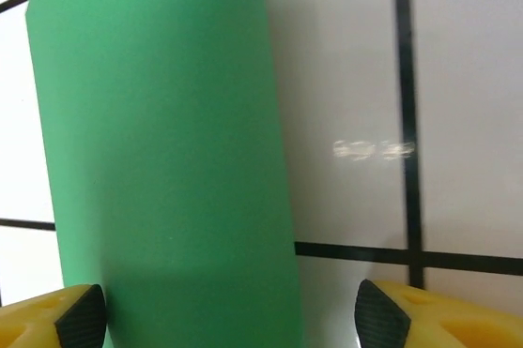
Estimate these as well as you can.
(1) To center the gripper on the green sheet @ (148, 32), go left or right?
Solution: left
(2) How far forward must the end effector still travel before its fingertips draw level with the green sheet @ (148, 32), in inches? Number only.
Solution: 1.0
